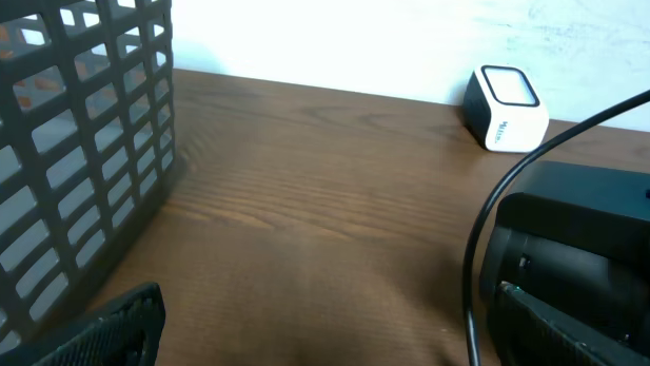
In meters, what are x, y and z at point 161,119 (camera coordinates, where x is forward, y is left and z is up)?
(0.283, 0.136, 0.053)

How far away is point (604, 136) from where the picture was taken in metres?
0.576

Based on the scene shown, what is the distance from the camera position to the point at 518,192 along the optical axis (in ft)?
0.420

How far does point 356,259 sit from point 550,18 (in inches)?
19.19

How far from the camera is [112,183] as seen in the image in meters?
0.230

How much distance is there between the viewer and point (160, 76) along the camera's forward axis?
26.5cm

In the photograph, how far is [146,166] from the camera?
0.276 metres

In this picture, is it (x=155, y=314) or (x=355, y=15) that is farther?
(x=355, y=15)

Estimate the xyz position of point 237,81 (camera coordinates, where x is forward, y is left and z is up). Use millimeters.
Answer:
(585, 150, 174)

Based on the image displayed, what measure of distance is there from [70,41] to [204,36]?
0.448 metres

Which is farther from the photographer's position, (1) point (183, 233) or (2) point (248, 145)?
(2) point (248, 145)

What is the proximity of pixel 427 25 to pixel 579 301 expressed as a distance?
50.6 centimetres

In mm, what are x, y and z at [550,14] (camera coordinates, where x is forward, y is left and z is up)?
(506, -337, 252)

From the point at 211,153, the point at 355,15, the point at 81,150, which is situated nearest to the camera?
the point at 81,150

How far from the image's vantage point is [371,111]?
548mm

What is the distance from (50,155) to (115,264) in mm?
131

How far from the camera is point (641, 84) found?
0.559 meters

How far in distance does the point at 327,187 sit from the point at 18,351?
329 mm

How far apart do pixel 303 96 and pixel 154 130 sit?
0.327 meters

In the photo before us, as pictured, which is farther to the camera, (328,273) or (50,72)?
(328,273)

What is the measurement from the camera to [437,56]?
55.8 cm

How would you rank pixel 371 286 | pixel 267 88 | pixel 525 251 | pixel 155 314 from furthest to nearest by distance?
1. pixel 267 88
2. pixel 371 286
3. pixel 525 251
4. pixel 155 314

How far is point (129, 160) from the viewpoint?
24.6 centimetres
